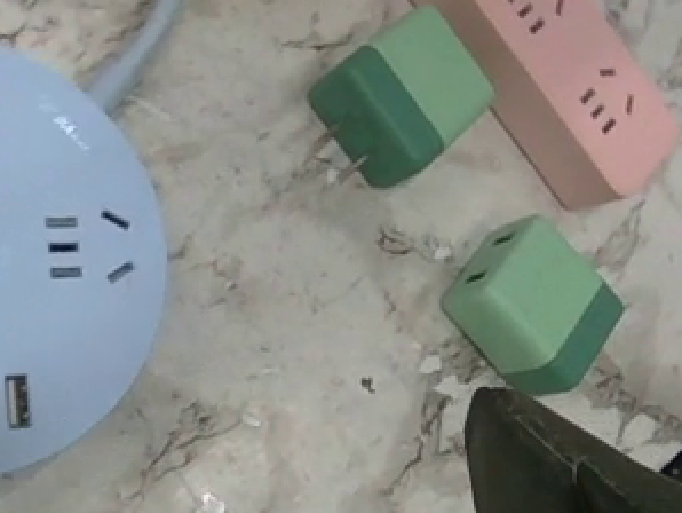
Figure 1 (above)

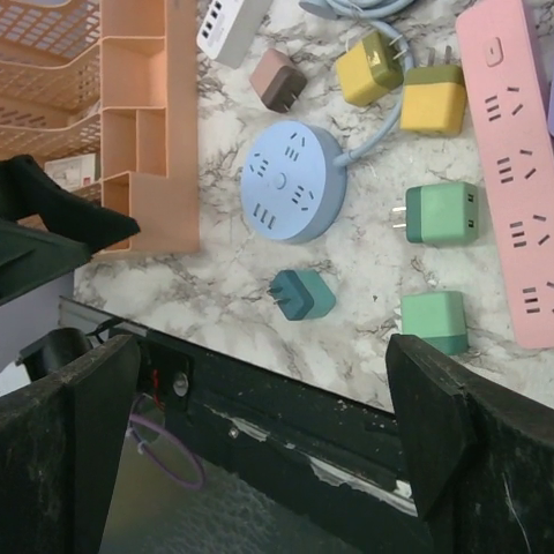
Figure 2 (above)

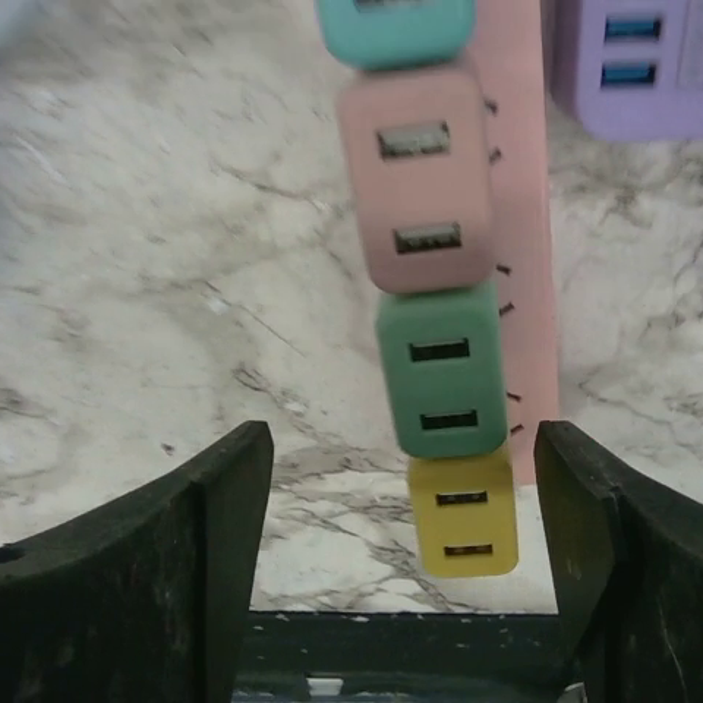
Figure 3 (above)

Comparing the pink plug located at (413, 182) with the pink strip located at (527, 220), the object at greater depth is the pink strip.
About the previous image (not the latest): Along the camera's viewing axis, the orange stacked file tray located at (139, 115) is 56.1 centimetres out.
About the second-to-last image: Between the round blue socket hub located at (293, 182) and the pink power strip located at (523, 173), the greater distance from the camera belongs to the round blue socket hub.
